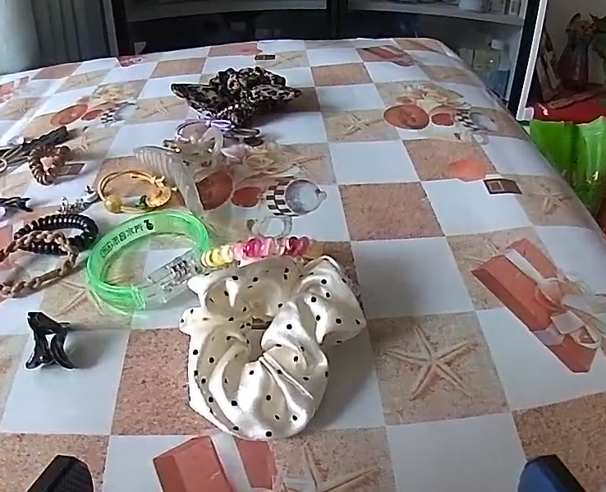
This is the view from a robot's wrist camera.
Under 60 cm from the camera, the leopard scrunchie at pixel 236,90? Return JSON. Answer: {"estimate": true}
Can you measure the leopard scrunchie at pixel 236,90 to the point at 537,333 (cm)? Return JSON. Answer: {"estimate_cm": 33.1}
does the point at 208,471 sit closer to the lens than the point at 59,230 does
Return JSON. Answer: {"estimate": true}
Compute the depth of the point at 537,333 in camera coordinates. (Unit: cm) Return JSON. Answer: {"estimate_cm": 25.3}
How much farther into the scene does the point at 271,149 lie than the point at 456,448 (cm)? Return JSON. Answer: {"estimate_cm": 21.0}
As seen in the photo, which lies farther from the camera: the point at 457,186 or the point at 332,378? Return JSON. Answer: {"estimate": "point at 457,186"}
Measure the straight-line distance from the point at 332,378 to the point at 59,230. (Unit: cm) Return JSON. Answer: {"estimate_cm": 22.7}
